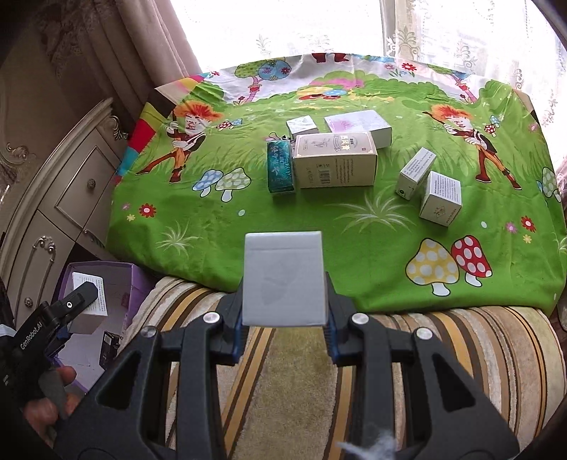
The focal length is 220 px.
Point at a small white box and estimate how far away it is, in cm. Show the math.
Position in the image: (284, 289)
Edge pixels: (243, 280), (325, 278)
Apparent size = √((325 − 243)² + (280 − 278)²) = 82 px
Real size ≈ 3.4 cm
Depth = focal length × real size ÷ apparent size = 220 × 3.4 ÷ 82 = 9.1 cm
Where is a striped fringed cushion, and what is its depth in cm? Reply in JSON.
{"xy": [284, 401], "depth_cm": 10.2}
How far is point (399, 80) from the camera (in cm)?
43.0
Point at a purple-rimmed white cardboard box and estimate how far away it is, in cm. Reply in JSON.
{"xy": [133, 291], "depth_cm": 23.7}
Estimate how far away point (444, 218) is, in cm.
19.8
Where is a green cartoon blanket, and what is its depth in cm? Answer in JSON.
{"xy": [190, 197], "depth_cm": 31.4}
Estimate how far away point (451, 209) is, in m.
0.183
